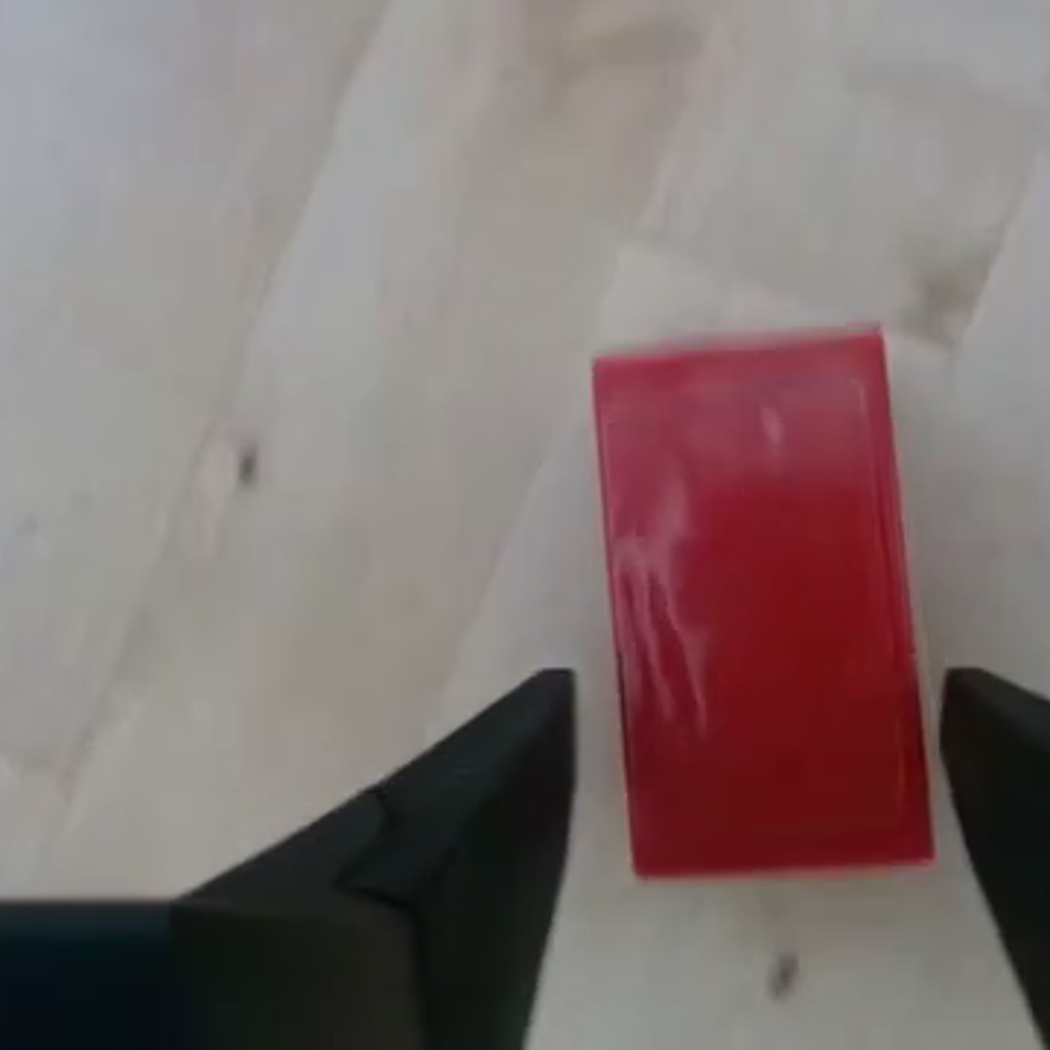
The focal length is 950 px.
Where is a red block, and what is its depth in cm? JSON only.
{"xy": [762, 596], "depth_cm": 9.3}
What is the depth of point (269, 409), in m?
0.13
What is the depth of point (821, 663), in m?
0.09
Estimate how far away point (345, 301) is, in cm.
12.9
